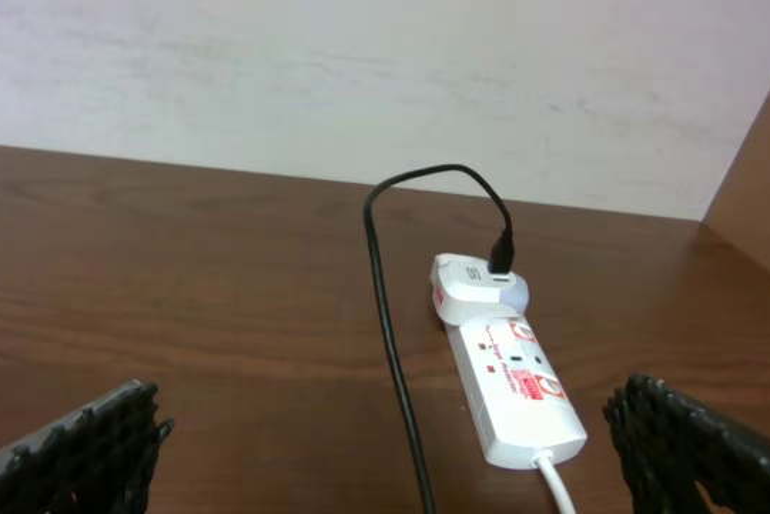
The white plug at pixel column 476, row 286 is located 10.3 inches from the end effector's fingertips.
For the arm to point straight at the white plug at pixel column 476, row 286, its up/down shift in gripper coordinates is 3.7 inches down.
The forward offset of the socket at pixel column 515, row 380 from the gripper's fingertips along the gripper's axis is 6.7 inches.
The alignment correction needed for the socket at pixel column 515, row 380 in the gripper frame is 3.6 inches right and 5.1 inches down.
